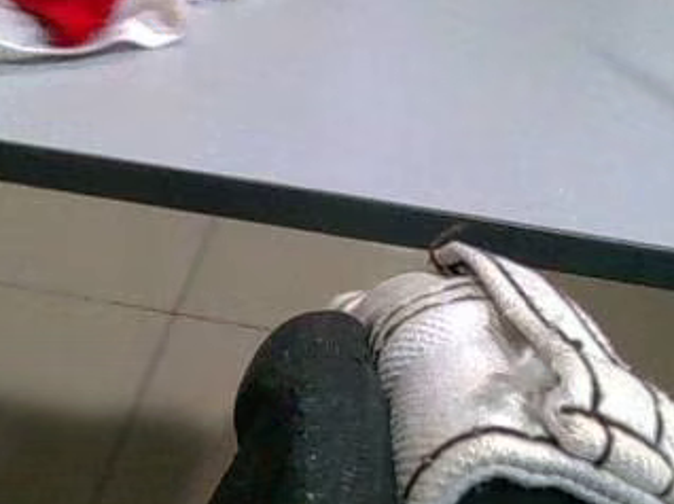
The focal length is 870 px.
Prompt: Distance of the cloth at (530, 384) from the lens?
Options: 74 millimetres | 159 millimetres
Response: 74 millimetres

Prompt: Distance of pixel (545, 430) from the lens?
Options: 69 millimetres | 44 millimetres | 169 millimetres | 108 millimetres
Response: 69 millimetres

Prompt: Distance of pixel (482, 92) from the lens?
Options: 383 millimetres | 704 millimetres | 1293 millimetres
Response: 383 millimetres

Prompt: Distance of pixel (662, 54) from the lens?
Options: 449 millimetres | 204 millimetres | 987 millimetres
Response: 449 millimetres

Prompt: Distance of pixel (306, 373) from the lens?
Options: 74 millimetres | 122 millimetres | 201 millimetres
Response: 74 millimetres

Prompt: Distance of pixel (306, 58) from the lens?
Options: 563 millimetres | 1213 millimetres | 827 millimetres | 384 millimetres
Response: 384 millimetres

